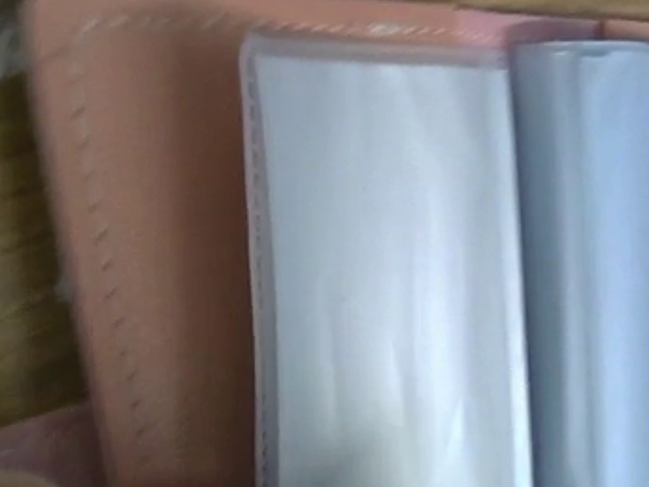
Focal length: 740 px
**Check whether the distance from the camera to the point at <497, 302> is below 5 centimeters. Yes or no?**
No.

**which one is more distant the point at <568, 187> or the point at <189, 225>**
The more distant is the point at <568, 187>.

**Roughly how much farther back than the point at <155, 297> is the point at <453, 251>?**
I'd say 2.2 centimeters.

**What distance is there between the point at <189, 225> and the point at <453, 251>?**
Looks like 3.9 centimeters.

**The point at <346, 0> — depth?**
I'd say 10.1 centimeters.

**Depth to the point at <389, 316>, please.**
9.8 centimeters, roughly.

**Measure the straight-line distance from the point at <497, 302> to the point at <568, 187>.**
Roughly 2.3 centimeters.

